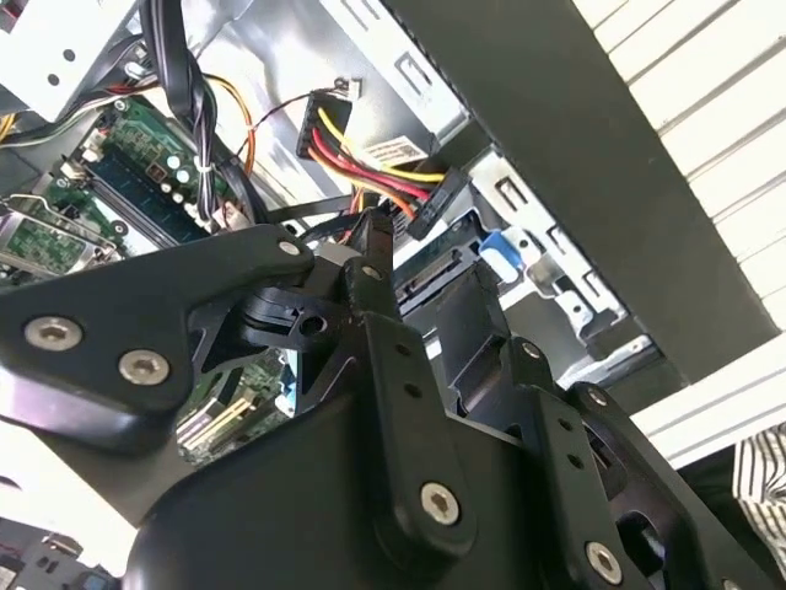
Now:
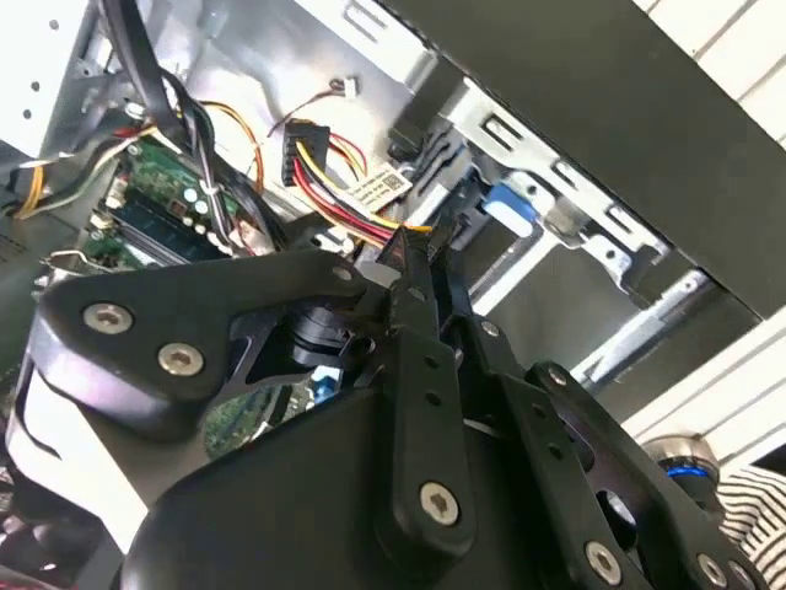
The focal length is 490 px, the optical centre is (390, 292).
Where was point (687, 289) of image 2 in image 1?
[633, 349]
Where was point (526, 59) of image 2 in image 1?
[547, 139]
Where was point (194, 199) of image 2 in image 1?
[176, 167]
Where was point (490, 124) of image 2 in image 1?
[503, 186]
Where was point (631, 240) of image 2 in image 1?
[598, 302]
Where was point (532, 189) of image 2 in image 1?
[523, 243]
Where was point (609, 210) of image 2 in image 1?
[586, 276]
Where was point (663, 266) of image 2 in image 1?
[619, 327]
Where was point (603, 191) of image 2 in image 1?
[584, 258]
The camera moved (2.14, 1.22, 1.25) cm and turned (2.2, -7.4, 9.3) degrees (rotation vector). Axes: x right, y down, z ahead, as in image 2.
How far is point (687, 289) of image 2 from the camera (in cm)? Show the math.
Same point in image 1: (633, 349)
Lens distortion: small
With the camera's turn undone = (633, 349) rotated by (-2.2, 7.4, -9.3) degrees = (727, 325)
Parallax in x = 727 - 687 = 40 px
Pixels from centre = 727 - 390 = 337 px
Depth = (focal length * move right - pixels from centre * move ahead) / parallax = (490 * 2.14 - 337 * 1.25) / 40 = (1048.6 - 421.25) / 40 = 627.35 / 40 = 15.7 cm
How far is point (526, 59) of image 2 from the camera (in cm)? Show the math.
Same point in image 1: (547, 139)
Lens distortion: small
With the camera's turn undone = (547, 139) rotated by (-2.2, 7.4, -9.3) degrees = (591, 123)
Parallax in x = 591 - 526 = 65 px
Pixels from centre = 591 - 390 = 201 px
Depth = (focal length * move right - pixels from centre * move ahead) / parallax = (490 * 2.14 - 201 * 1.25) / 65 = (1048.6 - 251.25) / 65 = 797.35 / 65 = 12.3 cm
